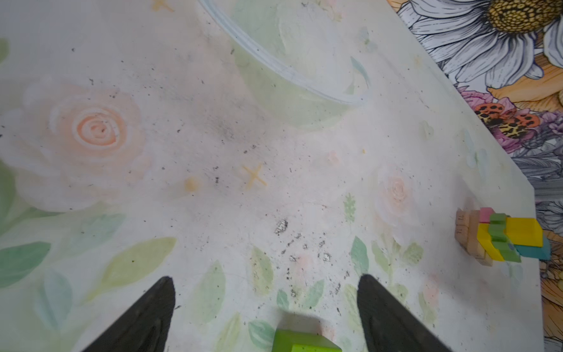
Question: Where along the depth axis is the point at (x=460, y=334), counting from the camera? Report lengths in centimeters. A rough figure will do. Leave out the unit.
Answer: 38

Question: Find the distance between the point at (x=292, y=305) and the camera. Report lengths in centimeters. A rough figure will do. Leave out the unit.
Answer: 23

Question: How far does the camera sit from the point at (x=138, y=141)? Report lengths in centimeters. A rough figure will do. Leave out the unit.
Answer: 18

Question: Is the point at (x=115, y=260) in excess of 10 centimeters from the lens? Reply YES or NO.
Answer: YES

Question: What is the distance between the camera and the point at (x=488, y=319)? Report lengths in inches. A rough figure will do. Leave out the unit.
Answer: 17

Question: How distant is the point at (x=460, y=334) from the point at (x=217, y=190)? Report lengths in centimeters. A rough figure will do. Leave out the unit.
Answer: 45

